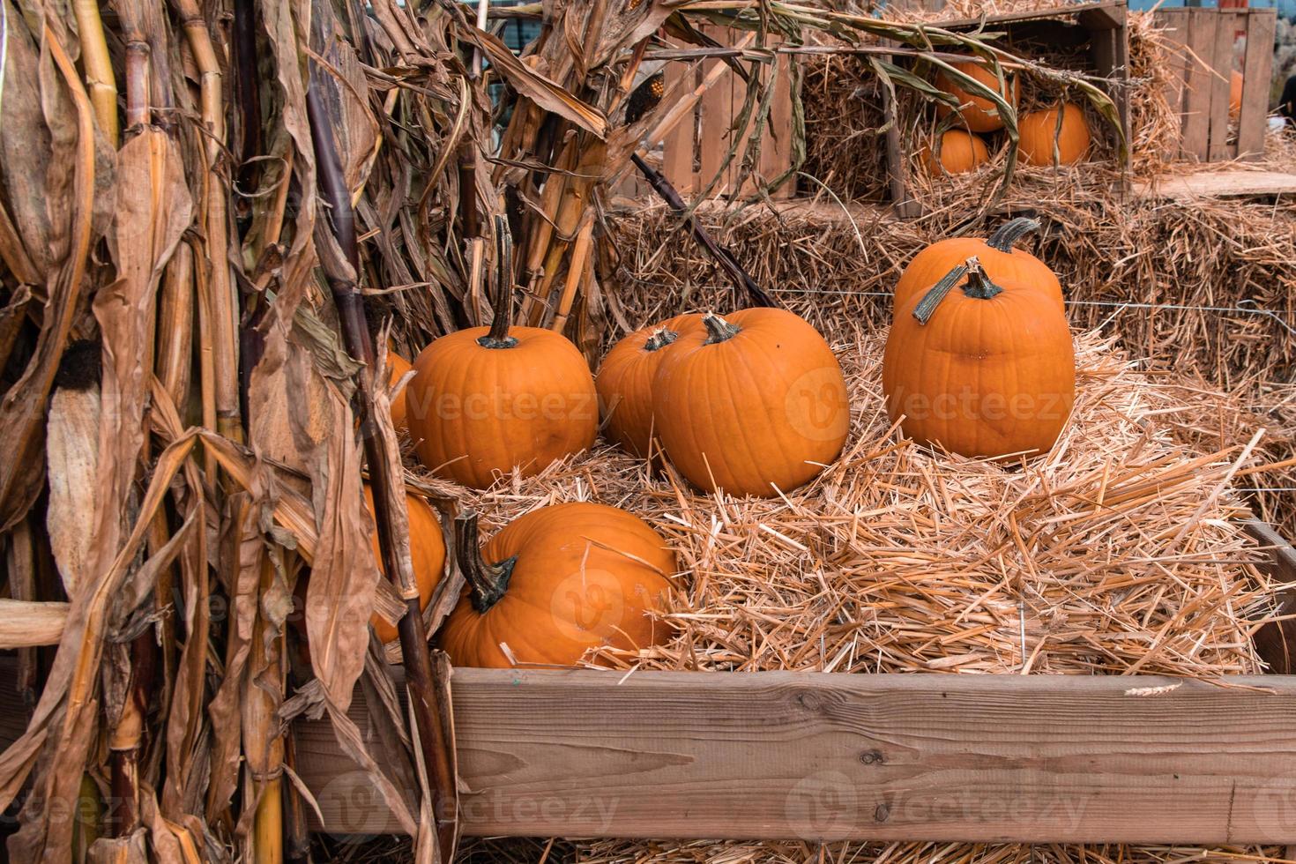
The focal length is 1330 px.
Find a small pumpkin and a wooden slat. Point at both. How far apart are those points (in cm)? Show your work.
Small pumpkin: at (499, 399), depth ≈ 183.0 cm
Wooden slat: at (1198, 85), depth ≈ 320.0 cm
Gap across the image ≈ 171.9 cm
Depth gap = 320.0 − 183.0 = 137.0 cm
Distance = √(gap across the image² + depth gap²) = √(171.9² + 137.0²) = 219.8 cm
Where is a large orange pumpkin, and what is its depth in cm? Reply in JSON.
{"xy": [559, 588], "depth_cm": 162.4}
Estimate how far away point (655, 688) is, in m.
1.504
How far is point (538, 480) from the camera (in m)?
1.878
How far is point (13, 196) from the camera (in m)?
1.345
